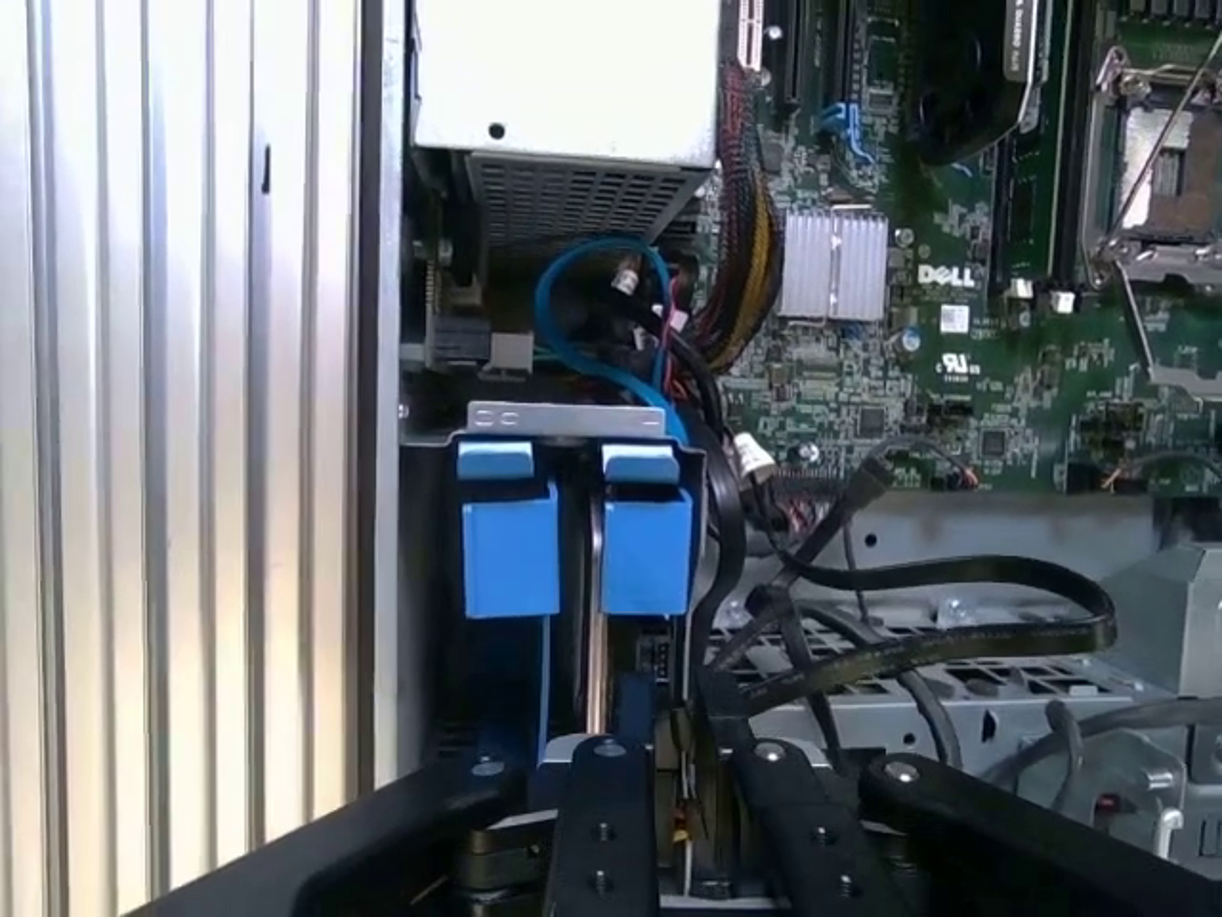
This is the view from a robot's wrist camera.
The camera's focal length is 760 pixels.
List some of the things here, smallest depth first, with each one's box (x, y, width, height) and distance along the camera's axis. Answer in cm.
- blue plastic drive caddy: [456, 441, 105, 178]; 16.7 cm
- blue plastic drive caddy: [601, 443, 94, 174]; 17.1 cm
- black flat cable: [718, 556, 399, 160]; 17.2 cm
- black flat cable: [684, 416, 63, 255]; 20.7 cm
- black flat cable: [983, 699, 239, 86]; 22.1 cm
- blue cable: [535, 237, 154, 208]; 22.7 cm
- multicolored wire bundle: [691, 61, 94, 312]; 23.4 cm
- silver heatsink: [779, 210, 111, 113]; 30.2 cm
- green motherboard: [722, 0, 500, 493]; 32.8 cm

